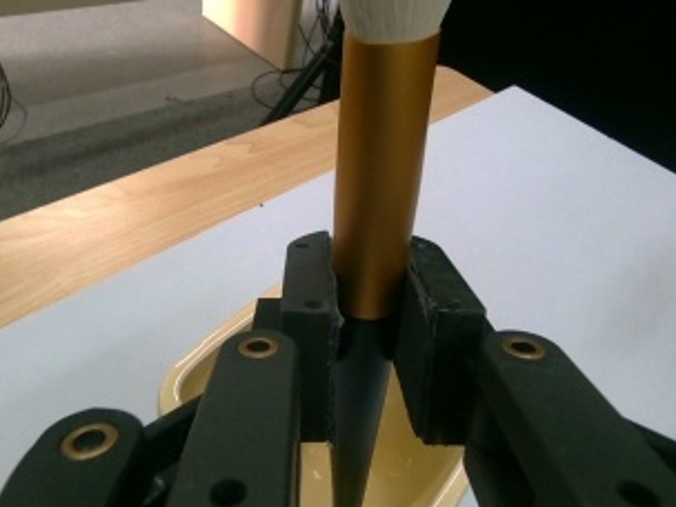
Sanity check: how long is the copper ferrule really?
[A] 7.9 centimeters
[B] 13.3 centimeters
[C] 4.8 centimeters
[D] 22.2 centimeters
Answer:
C
Compute the norm of the vector from the copper ferrule located at (388, 72) to the brush located at (392, 27).
Answer:
0.6 centimeters
What's the minimum gripper opening that fits around the copper ferrule?
[A] 2.5 centimeters
[B] 1.4 centimeters
[C] 7.7 centimeters
[D] 4.4 centimeters
Answer:
B
